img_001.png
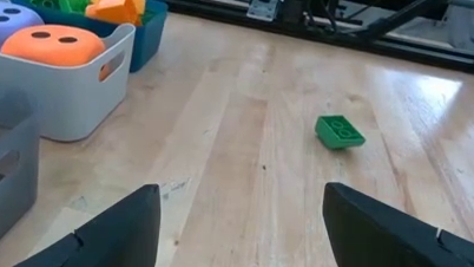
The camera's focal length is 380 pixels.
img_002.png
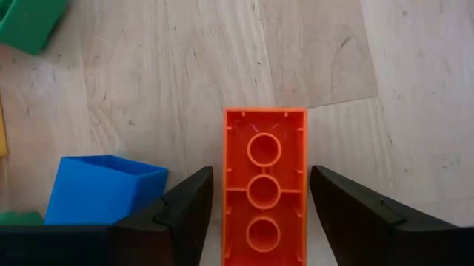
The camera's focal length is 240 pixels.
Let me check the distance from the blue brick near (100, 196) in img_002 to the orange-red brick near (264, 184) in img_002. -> The distance is about 0.063 metres.
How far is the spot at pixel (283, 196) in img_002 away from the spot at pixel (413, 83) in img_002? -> I get 0.086 metres.
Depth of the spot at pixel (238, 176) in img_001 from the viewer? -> Depth: 0.369 metres.
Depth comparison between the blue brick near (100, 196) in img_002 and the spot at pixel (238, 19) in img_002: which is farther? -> The spot at pixel (238, 19) in img_002 is more distant.
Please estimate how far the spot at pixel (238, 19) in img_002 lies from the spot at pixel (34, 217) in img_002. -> 0.146 metres or so.
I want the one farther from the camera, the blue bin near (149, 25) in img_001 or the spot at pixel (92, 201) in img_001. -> The blue bin near (149, 25) in img_001 is the farther one.
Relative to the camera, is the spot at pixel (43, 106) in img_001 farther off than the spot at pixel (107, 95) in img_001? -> no
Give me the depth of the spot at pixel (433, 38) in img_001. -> 0.838 metres or so.
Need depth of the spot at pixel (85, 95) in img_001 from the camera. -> Looks like 0.340 metres.
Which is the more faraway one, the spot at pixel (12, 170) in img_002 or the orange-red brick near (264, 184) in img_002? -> It's the spot at pixel (12, 170) in img_002.
